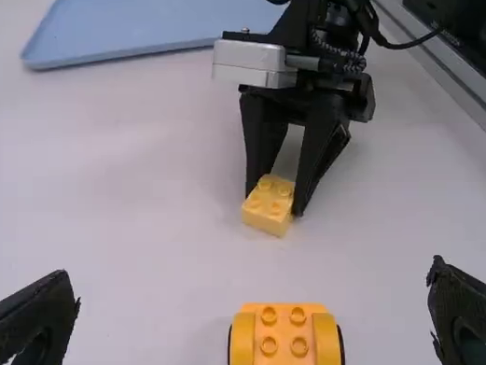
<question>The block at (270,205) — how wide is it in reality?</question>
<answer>3.3 cm.</answer>
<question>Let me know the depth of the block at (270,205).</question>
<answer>26.0 cm.</answer>
